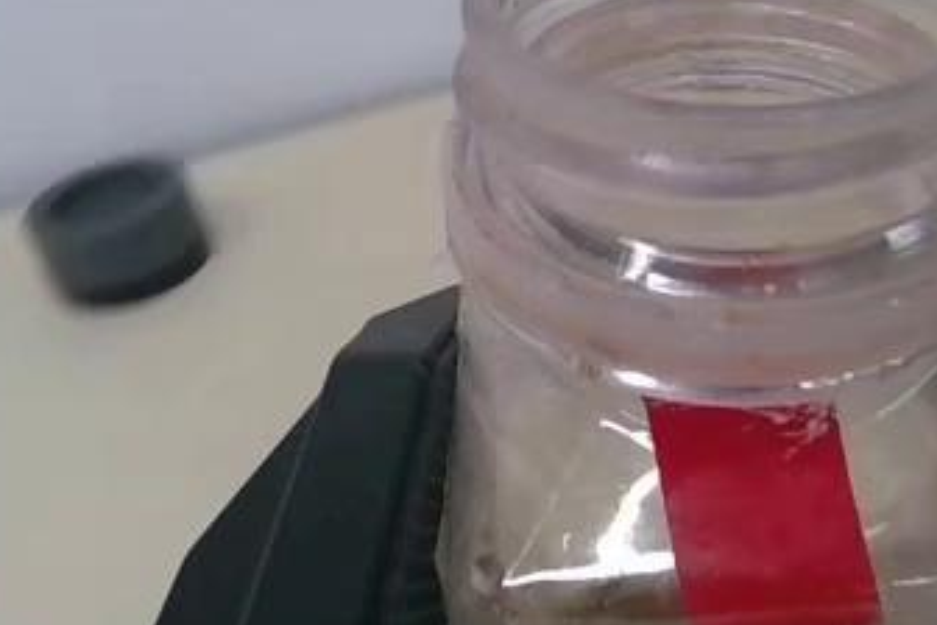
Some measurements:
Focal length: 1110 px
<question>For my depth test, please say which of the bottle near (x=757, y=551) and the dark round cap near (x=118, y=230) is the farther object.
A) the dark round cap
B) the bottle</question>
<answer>A)</answer>
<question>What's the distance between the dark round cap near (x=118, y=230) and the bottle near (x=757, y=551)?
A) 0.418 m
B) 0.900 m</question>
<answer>A)</answer>
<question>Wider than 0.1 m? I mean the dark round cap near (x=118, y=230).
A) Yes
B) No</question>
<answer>B)</answer>
